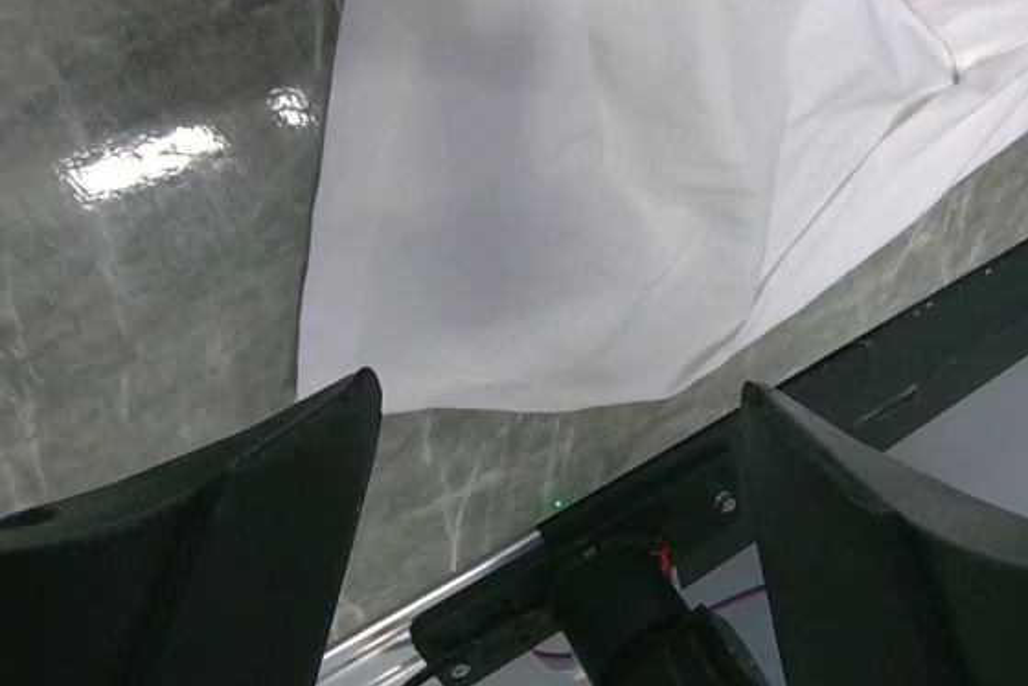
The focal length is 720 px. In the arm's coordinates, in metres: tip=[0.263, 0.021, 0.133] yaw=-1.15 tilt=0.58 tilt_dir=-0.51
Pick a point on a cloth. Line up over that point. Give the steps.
Cloth: at (618, 138)
Going straight down, the gripper lands at: (397, 187)
Offset right in the picture ~ 0.088 m
Offset up in the picture ~ 0.005 m
Picture right, in the arm's axes = (cos(yaw), sin(yaw)) = (cos(-1.15), sin(-1.15)) = (0.408, -0.913)
Picture up, in the arm's axes = (-sin(yaw), cos(yaw)) = (0.913, 0.408)
Move = offset right * picture right + offset up * picture up = 0.088 * (0.408, -0.913) + 0.005 * (0.913, 0.408) = (0.040, -0.078) m
Target = tip + move = (0.263, 0.021) + (0.040, -0.078) = (0.303, -0.057) m
Distance to move = sqrt(0.040**2 + (-0.078)**2) = 0.088 m
Lined up to begin with (within 0.02 m)? 0.088 >= 0.02, so no
